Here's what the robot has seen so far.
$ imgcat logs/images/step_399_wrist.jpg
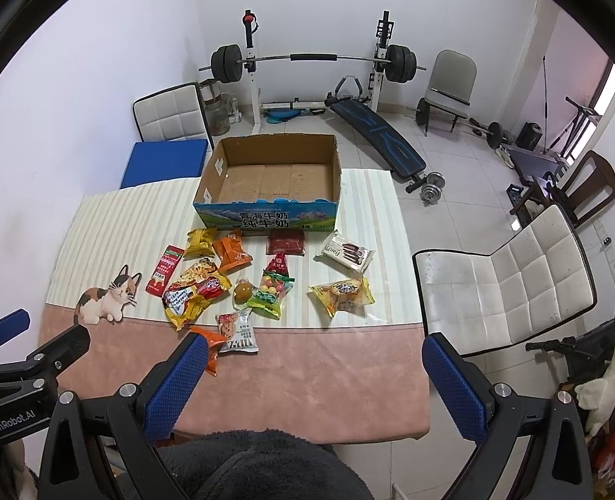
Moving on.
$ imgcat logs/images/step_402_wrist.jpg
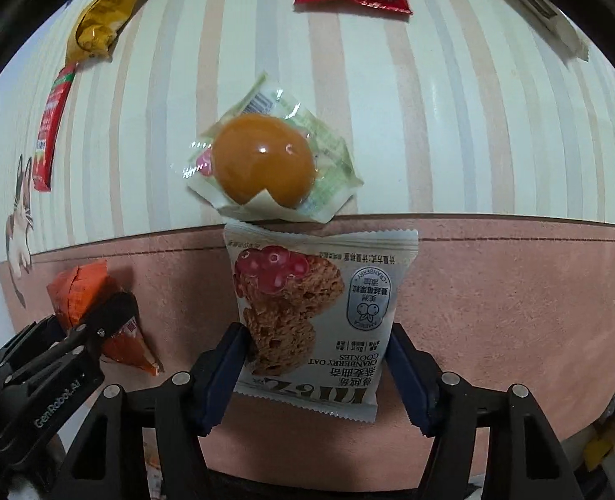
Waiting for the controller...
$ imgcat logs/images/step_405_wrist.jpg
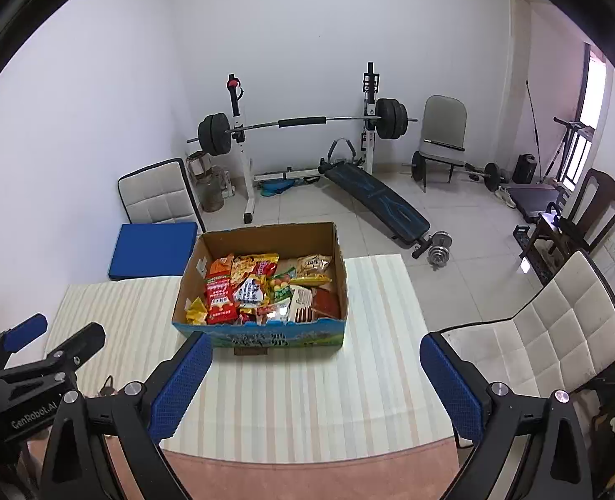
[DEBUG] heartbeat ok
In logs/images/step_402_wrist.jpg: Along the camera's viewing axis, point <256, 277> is 0.095 m out.
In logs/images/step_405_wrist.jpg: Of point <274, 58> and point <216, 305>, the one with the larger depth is point <274, 58>.
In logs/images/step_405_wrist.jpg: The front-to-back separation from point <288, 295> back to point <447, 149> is 1.260 m.
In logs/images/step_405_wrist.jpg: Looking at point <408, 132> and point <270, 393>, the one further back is point <408, 132>.
